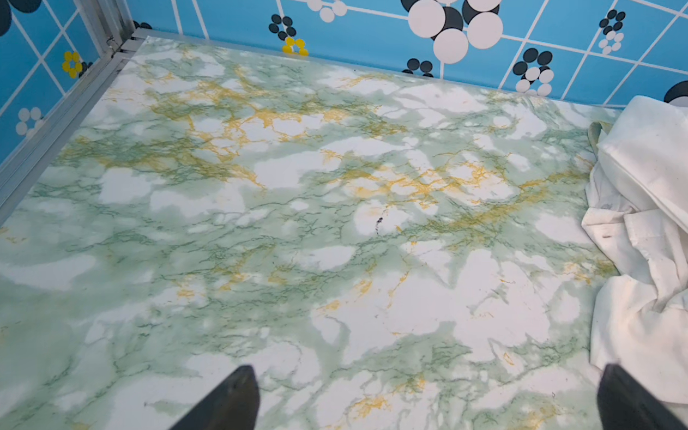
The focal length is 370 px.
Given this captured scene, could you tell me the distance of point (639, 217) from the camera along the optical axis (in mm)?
364

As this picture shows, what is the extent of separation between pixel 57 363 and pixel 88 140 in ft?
0.69

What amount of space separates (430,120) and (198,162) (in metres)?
0.29

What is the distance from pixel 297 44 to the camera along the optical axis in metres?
0.56

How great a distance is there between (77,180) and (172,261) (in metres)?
0.13

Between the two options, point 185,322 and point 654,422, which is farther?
point 185,322

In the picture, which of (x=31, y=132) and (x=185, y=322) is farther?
(x=31, y=132)

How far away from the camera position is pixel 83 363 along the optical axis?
1.055ft

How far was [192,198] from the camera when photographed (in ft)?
1.32

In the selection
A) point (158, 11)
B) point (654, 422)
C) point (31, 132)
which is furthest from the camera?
point (158, 11)

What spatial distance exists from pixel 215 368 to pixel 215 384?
11 millimetres

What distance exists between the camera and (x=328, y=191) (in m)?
0.42

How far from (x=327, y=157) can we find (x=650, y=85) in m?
0.57

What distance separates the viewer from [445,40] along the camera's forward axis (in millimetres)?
523

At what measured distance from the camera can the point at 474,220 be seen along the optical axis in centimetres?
40.4

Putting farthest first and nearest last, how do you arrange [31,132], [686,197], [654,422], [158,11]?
[158,11], [31,132], [686,197], [654,422]

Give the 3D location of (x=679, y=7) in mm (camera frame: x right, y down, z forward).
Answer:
(491, -285, 422)

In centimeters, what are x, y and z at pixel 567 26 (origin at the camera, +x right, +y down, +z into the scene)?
(33.7, -26.7, 47.5)

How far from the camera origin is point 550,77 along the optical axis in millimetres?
543

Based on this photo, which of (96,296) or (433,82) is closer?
(96,296)

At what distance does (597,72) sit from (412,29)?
32.0 centimetres

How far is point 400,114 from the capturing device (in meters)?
0.49

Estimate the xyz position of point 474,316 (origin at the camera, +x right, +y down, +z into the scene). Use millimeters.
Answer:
(128, 91, 345)
